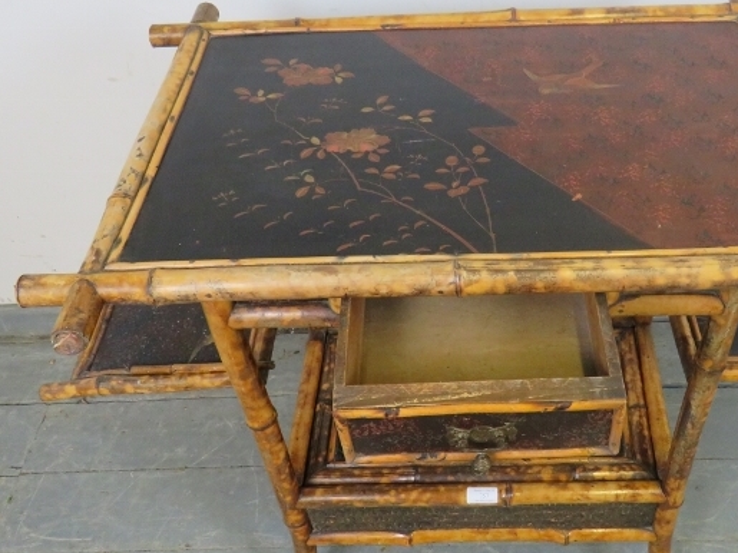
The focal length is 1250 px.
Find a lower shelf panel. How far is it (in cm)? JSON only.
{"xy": [483, 523], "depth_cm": 135.1}
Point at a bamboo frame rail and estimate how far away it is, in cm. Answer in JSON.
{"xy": [483, 278], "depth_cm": 105.4}
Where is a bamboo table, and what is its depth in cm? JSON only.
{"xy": [497, 212], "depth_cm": 112.8}
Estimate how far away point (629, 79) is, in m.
1.277
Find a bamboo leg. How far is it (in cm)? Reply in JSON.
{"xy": [688, 447], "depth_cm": 125.5}
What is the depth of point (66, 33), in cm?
147.3
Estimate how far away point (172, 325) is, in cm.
133.6
